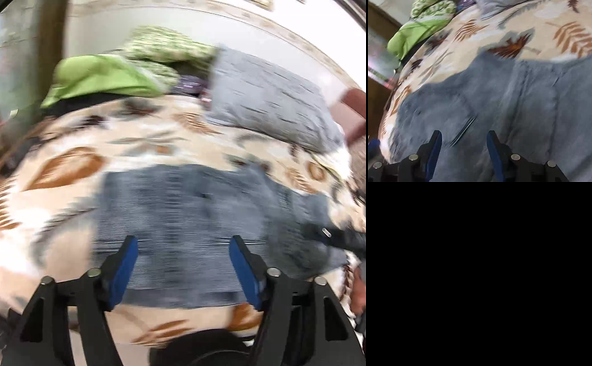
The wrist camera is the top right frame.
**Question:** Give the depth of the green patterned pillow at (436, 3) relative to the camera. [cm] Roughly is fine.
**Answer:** I'd say 49 cm.

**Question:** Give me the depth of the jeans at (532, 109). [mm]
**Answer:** It's about 144 mm away.

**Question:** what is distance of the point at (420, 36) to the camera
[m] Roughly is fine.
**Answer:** I'd say 0.50 m.

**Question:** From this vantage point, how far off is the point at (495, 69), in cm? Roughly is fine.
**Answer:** Its depth is about 21 cm.

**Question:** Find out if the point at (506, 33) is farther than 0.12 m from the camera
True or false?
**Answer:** True

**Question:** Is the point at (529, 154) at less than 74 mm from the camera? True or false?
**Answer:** False

